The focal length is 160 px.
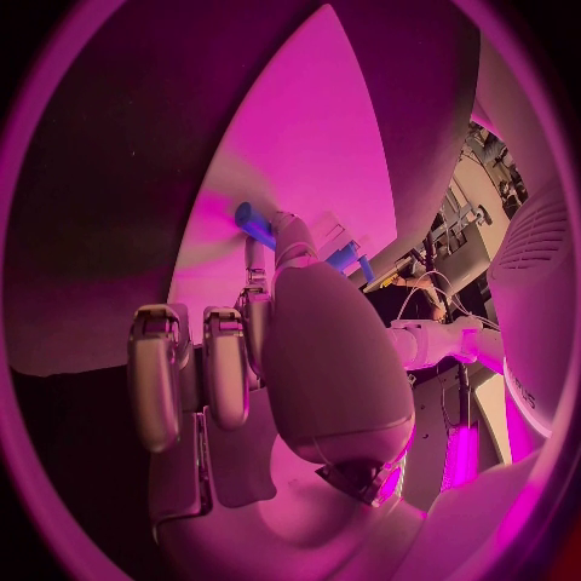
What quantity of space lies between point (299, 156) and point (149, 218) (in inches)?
3.73

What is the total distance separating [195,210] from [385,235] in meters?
0.301

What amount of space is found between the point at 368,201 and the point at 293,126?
0.393 feet

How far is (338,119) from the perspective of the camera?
7.2cm

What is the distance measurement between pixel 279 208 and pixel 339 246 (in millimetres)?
86

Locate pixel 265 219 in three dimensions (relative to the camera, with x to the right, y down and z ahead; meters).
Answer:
(-0.015, -0.041, 0.114)

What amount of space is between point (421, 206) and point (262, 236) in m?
0.325

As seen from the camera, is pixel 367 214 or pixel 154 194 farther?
pixel 367 214

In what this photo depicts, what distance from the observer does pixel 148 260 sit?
0.094 m

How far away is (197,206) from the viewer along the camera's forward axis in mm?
82

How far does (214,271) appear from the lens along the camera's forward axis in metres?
0.139

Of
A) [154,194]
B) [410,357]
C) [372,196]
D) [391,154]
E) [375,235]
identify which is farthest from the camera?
[410,357]

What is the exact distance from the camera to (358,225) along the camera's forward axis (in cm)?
18.8

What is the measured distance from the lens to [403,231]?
1.021ft

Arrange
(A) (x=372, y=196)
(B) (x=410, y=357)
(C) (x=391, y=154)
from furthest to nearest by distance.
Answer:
(B) (x=410, y=357) → (A) (x=372, y=196) → (C) (x=391, y=154)

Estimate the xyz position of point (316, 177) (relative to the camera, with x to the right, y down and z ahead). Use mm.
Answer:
(21, -64, 104)

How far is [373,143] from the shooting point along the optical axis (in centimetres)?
9.2

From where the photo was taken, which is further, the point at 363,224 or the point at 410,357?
the point at 410,357

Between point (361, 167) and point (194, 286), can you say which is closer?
point (361, 167)

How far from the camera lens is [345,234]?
0.522ft

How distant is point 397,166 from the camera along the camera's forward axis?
0.122 metres

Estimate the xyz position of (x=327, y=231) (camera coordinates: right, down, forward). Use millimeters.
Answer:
(39, -44, 148)

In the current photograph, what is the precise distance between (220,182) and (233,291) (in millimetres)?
118
